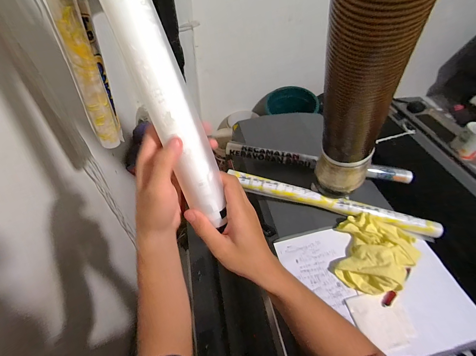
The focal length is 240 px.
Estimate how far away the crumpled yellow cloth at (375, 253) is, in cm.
58.9
